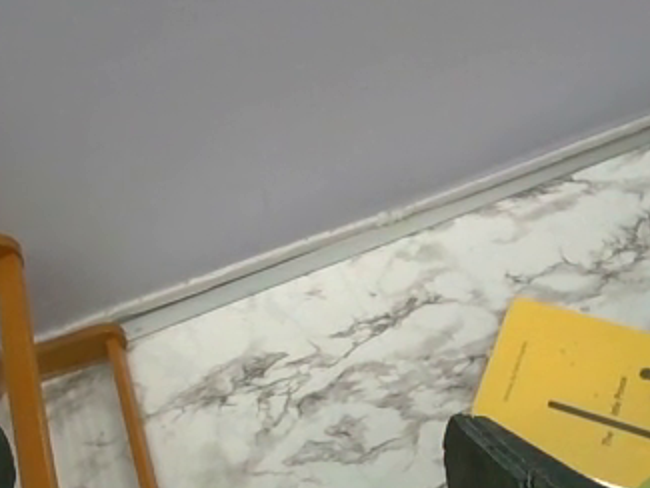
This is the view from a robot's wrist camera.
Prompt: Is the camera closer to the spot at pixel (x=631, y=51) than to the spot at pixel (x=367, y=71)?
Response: No.

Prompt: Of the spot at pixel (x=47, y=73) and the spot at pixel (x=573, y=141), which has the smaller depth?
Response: The spot at pixel (x=47, y=73).

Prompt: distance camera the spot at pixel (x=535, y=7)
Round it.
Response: Approx. 26 inches.

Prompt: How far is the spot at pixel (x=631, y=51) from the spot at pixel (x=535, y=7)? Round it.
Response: Approx. 5 inches.

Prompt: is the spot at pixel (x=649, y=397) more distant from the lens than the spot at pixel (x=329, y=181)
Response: No.

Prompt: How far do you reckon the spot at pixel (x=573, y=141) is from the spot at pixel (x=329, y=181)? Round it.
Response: Approx. 10 inches.

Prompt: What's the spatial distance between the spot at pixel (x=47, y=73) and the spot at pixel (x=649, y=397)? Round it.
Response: Approx. 19 inches.

